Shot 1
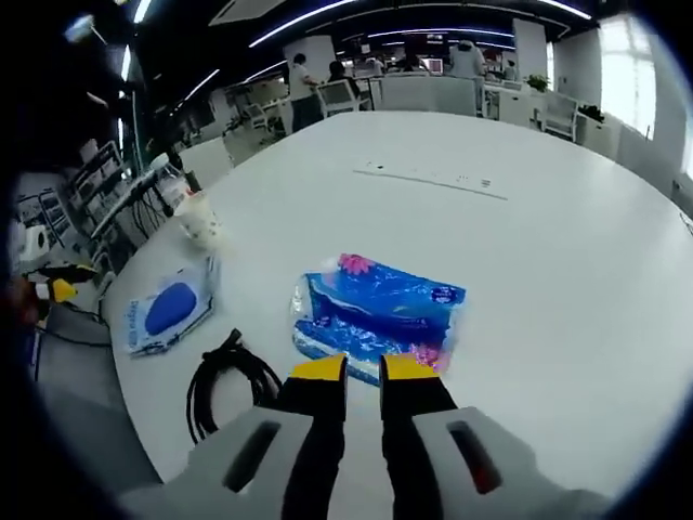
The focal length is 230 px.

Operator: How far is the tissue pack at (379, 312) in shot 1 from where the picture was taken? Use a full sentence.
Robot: The tissue pack at (379, 312) in shot 1 is at a depth of 177 mm.
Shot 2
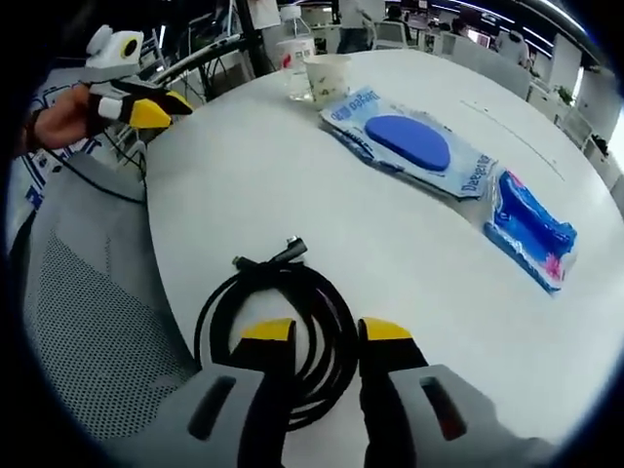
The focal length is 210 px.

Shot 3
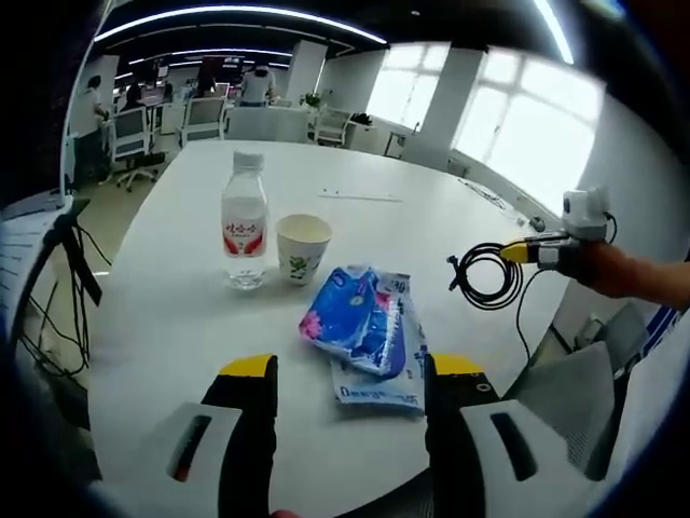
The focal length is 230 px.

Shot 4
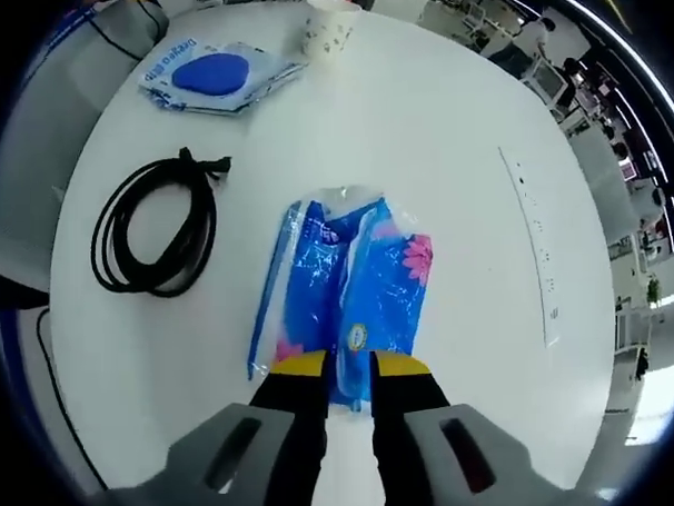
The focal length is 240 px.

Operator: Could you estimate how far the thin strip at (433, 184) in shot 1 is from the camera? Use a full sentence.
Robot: The distance between the camera and the thin strip at (433, 184) in shot 1 comes out to 350 mm.
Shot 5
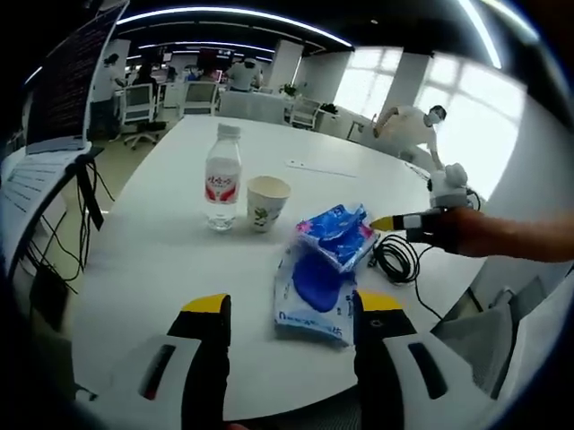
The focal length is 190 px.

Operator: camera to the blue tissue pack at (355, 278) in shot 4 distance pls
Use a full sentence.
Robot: The photo places the blue tissue pack at (355, 278) in shot 4 at a depth of 139 mm.
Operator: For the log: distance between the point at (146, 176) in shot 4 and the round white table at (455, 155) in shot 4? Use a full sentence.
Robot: A straight line from the point at (146, 176) in shot 4 to the round white table at (455, 155) in shot 4 would be 308 mm long.
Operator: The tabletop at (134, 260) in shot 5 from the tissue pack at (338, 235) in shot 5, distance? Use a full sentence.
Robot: The distance of the tabletop at (134, 260) in shot 5 from the tissue pack at (338, 235) in shot 5 is about 318 mm.
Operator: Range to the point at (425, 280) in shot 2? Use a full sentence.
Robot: Relative to the camera, the point at (425, 280) in shot 2 sits at a depth of 134 mm.
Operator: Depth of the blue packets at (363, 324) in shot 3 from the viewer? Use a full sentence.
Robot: As far as I can tell, the blue packets at (363, 324) in shot 3 is 246 mm from the camera.
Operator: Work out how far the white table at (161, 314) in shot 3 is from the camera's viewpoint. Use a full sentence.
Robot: The white table at (161, 314) in shot 3 appears at a camera distance of 199 mm.
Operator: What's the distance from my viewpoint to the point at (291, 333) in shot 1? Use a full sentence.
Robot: Looking through the camera, the point at (291, 333) in shot 1 is about 206 mm away.
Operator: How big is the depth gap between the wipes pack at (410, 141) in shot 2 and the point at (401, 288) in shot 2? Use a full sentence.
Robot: Compared with the point at (401, 288) in shot 2, the wipes pack at (410, 141) in shot 2 is farther from the lens by 67 mm.
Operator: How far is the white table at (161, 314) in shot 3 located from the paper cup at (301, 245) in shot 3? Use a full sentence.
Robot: In the real scene, the white table at (161, 314) in shot 3 and the paper cup at (301, 245) in shot 3 are separated by 204 mm, point to point.
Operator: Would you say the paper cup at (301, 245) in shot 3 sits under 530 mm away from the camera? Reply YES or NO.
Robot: YES
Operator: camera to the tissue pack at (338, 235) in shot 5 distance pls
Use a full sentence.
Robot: Relative to the camera, the tissue pack at (338, 235) in shot 5 sits at a depth of 284 mm.
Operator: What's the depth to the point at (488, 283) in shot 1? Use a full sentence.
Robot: As far as I can tell, the point at (488, 283) in shot 1 is 204 mm from the camera.
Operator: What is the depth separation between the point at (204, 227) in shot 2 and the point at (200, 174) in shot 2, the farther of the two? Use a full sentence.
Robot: Behind the point at (204, 227) in shot 2, at a greater camera distance, sits the point at (200, 174) in shot 2, by 48 mm.
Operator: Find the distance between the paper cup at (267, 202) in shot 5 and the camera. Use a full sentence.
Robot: The paper cup at (267, 202) in shot 5 lies at roughly 288 mm from the camera.
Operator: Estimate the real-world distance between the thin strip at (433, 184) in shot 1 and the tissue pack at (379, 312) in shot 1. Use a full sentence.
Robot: The real-world distance between the thin strip at (433, 184) in shot 1 and the tissue pack at (379, 312) in shot 1 is approximately 260 mm.
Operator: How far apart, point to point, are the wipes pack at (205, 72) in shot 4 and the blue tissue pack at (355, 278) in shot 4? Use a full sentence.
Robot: A straight line from the wipes pack at (205, 72) in shot 4 to the blue tissue pack at (355, 278) in shot 4 would be 275 mm long.
